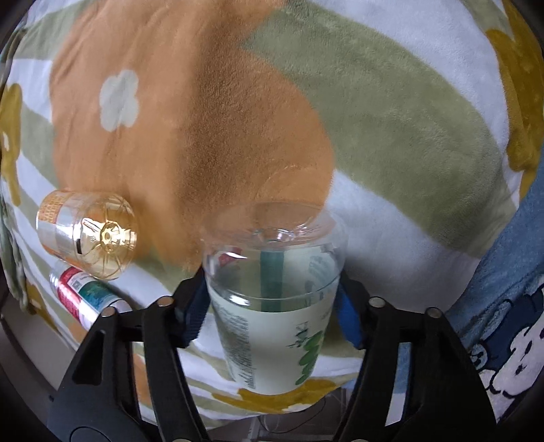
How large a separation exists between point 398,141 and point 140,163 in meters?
0.15

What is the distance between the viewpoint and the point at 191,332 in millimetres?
74

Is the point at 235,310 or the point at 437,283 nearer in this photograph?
the point at 235,310

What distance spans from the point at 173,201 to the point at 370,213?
0.374 feet

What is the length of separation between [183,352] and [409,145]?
0.31 meters

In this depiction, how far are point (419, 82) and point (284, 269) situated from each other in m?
0.11

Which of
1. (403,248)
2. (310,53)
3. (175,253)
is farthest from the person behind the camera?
(175,253)

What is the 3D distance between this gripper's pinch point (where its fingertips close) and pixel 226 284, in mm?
53

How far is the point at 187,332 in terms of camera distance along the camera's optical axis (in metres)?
0.07

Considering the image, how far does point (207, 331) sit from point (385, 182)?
18.5 centimetres

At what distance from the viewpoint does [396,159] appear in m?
0.09

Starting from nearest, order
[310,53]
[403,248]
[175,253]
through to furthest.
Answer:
[310,53] → [403,248] → [175,253]

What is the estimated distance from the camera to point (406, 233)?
101 mm

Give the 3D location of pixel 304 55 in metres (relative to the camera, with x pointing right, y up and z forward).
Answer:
(0.015, 0.072, 0.075)

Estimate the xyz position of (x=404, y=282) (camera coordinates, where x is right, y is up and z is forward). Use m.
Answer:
(0.091, -0.047, 0.115)

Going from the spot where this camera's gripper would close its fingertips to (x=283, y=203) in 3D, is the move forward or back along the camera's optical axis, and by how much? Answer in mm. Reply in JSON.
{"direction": "back", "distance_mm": 21}

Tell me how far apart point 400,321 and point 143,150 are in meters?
0.16

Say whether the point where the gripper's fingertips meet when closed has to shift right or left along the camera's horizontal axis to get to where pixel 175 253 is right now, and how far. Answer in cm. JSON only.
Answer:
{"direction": "left", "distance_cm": 6.7}

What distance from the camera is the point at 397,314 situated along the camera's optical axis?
0.07 metres

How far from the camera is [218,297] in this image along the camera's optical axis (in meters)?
0.08

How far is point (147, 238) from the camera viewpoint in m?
0.14

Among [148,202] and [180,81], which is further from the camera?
[148,202]

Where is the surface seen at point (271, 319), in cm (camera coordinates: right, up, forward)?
(0.0, -4.1, 7.4)

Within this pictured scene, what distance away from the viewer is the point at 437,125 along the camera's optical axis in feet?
0.24

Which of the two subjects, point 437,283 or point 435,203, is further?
point 437,283

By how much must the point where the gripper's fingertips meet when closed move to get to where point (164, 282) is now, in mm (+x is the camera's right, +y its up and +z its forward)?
(-87, -22, 19)

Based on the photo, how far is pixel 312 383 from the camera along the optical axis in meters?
0.19
